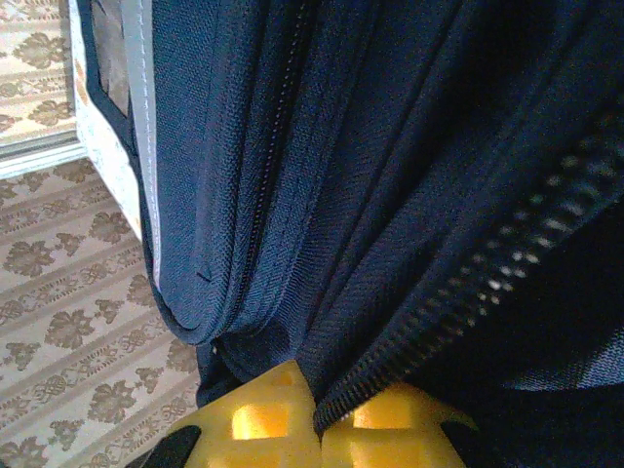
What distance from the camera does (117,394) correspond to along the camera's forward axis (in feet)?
2.07

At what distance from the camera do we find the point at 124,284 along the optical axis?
701 millimetres

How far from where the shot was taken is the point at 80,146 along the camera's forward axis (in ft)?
2.42

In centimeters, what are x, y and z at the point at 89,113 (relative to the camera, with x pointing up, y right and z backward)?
(18.6, -34.9, -58.3)

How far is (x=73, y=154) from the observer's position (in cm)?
73.3

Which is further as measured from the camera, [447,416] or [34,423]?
[34,423]

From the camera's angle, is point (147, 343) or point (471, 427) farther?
point (147, 343)

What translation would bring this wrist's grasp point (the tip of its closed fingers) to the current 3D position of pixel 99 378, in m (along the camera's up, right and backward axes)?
(-0.206, -0.359, -0.534)

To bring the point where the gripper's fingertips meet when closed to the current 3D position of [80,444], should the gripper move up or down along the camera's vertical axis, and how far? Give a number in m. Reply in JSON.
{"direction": "down", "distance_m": 0.291}

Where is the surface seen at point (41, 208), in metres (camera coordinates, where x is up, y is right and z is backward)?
(0.046, -0.496, -0.683)

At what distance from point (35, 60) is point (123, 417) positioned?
0.57 meters

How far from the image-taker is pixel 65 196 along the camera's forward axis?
710 mm

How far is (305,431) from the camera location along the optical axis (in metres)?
0.06

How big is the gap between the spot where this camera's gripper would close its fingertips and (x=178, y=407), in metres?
0.68

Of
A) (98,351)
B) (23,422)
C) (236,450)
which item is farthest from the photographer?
(98,351)

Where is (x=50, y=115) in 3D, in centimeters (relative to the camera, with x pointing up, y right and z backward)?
(20.9, -46.8, -66.5)

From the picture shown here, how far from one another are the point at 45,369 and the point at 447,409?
0.72 metres

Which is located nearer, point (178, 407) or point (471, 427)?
point (471, 427)

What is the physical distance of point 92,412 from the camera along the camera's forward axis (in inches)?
23.82

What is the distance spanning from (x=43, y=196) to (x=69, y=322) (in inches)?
9.46

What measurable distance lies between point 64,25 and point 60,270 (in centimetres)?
39.2

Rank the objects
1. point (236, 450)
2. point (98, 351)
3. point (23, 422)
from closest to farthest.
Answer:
point (236, 450) < point (23, 422) < point (98, 351)

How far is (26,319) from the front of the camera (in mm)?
611

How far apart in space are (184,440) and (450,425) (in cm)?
4.2

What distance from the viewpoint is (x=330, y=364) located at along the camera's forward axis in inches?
3.12

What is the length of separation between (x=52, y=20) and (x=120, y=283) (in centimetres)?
42.4

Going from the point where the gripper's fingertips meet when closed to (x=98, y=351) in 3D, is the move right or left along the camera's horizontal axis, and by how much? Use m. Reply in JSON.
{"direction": "left", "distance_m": 0.369}
